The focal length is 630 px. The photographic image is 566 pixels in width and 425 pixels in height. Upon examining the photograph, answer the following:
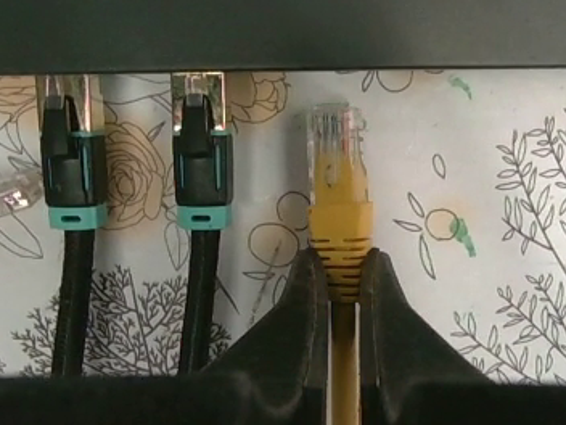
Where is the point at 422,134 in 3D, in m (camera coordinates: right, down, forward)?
(0.034, -0.019, 0.150)

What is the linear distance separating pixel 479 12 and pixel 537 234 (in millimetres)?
61

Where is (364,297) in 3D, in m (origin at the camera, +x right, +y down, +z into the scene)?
(0.015, 0.015, 0.114)

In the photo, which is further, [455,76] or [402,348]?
[455,76]

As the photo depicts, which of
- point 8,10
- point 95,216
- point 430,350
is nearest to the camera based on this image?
point 430,350

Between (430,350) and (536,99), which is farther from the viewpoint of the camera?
(536,99)

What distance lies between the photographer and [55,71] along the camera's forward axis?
131 millimetres

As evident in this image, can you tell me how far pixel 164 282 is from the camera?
164mm

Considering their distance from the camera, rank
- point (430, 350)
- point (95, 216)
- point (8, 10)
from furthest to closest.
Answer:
point (95, 216) > point (8, 10) > point (430, 350)

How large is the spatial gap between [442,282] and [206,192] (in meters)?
0.06

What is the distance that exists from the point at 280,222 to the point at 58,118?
56 millimetres

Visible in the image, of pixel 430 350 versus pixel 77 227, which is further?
pixel 77 227

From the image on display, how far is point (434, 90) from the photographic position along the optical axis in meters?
0.15

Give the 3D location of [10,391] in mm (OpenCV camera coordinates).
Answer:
(-15, 10, 36)

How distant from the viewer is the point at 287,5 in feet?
0.40

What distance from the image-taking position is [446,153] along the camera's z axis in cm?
15.0

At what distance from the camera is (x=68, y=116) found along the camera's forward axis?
14.6cm

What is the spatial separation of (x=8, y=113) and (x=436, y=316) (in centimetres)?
11.6

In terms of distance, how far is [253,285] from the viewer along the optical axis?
0.530ft

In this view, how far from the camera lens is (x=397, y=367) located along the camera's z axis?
0.08 m

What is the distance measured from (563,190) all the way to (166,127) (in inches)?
3.87

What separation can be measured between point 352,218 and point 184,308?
0.179ft

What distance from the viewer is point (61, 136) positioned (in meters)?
0.14
